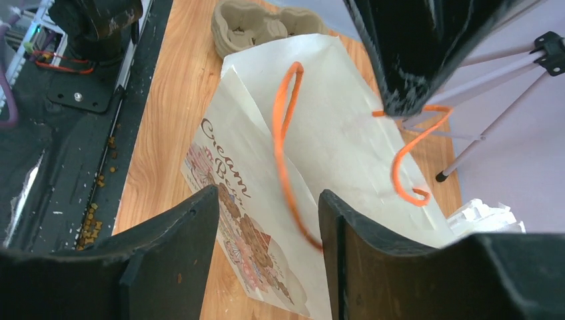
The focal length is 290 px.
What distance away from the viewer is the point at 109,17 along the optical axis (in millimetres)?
320

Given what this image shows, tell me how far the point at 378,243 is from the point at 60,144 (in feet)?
1.388

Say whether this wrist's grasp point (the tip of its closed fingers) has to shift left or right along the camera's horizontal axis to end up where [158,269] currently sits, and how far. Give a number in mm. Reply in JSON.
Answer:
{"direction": "left", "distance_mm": 27}

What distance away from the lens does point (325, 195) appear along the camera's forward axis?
13.0 cm

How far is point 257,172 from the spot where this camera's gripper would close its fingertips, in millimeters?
74

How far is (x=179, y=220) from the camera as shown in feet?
0.320

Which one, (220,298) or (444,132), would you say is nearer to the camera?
(220,298)

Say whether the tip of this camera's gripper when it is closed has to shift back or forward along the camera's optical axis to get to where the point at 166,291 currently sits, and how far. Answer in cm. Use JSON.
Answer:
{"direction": "back", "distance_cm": 6.7}

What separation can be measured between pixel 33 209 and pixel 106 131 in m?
0.125

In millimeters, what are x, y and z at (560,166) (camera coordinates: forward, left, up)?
(527, -521, -15)

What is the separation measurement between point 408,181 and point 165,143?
0.335 meters

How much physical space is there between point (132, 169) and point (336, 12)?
56.2 centimetres

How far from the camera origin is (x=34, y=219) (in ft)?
1.089

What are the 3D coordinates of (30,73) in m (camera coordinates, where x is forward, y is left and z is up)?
(0.372, 0.328, 0.112)

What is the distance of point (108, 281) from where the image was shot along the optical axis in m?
0.056

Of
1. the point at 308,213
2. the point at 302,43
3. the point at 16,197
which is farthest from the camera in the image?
the point at 16,197

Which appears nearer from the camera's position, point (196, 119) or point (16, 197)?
point (16, 197)

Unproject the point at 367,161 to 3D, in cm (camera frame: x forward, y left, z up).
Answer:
(28.2, -8.7, -0.3)

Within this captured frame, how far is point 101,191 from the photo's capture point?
38.5cm

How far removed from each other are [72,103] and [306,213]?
362 millimetres

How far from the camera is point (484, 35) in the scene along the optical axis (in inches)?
3.36

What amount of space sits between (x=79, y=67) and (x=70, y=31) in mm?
75

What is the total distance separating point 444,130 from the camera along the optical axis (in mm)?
730

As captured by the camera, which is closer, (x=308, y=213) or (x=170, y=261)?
(x=170, y=261)

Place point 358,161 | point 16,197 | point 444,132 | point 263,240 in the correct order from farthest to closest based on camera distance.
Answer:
point 444,132 → point 16,197 → point 358,161 → point 263,240

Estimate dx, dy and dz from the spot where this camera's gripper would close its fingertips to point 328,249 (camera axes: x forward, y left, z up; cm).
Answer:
(-3.2, -2.6, -1.9)

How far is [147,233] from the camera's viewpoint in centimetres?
8.6
